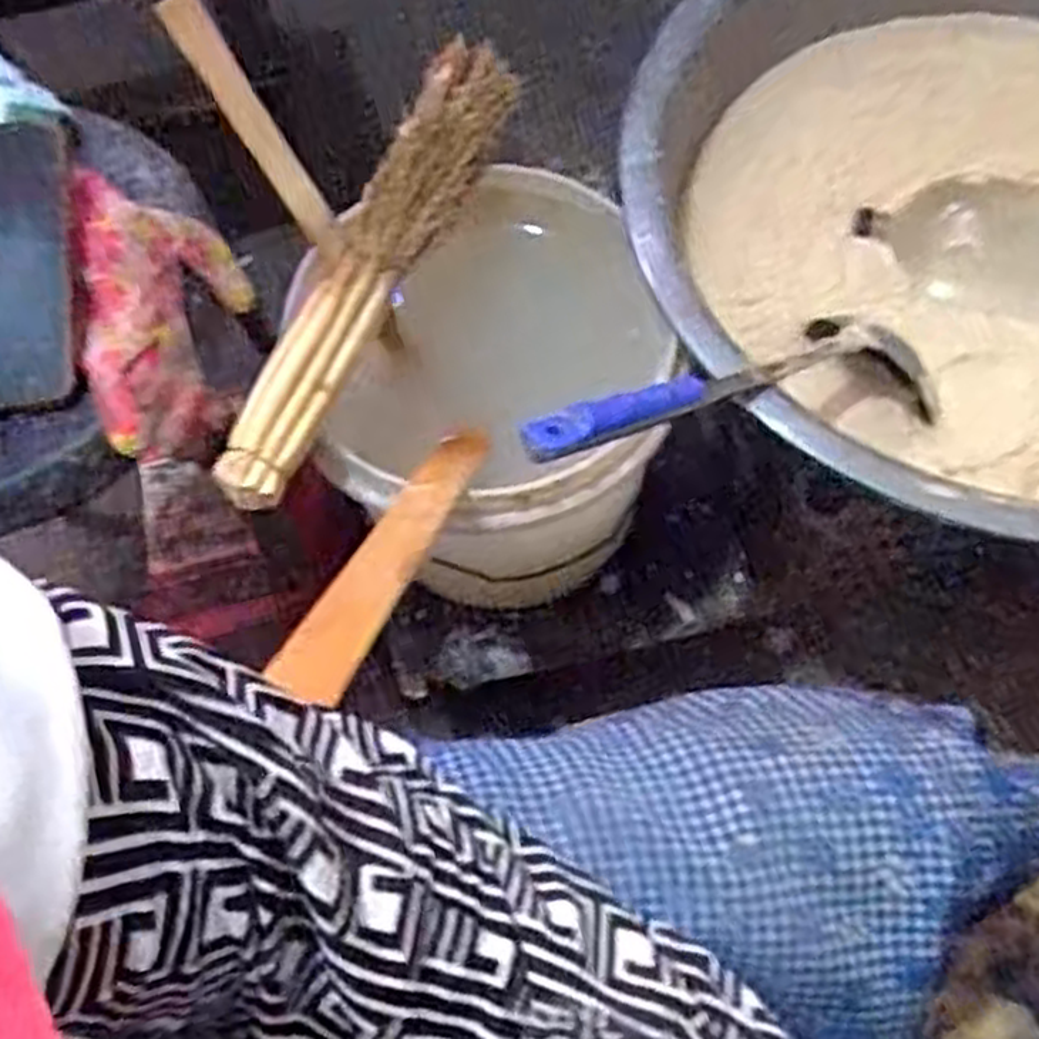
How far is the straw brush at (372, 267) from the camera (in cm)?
64.0
